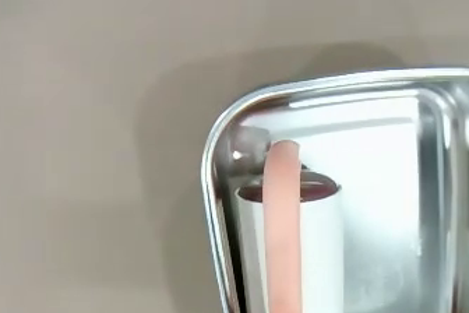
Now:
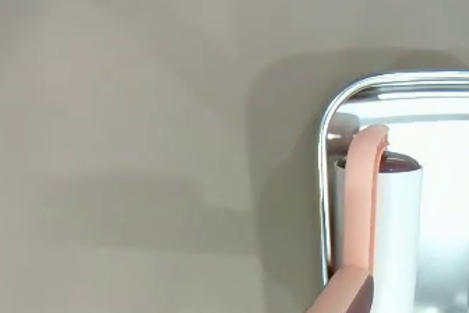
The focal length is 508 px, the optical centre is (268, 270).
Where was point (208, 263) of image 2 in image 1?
[114, 305]
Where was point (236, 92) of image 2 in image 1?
[124, 112]
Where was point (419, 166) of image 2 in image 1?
[337, 189]
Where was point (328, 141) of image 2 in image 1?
[231, 164]
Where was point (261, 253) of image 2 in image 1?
[171, 292]
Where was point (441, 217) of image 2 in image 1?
[380, 237]
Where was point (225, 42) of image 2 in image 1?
[107, 54]
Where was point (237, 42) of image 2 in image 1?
[121, 53]
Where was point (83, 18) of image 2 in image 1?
out of view
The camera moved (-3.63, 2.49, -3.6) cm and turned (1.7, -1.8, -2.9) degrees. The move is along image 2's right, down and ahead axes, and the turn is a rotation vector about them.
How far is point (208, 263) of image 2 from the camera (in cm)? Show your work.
Same point in image 1: (114, 305)
Lens distortion: too large to triangulate
Depth ≈ 28.1 cm
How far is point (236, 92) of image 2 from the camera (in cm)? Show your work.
Same point in image 1: (124, 112)
Lens distortion: too large to triangulate
Depth ≈ 24.8 cm
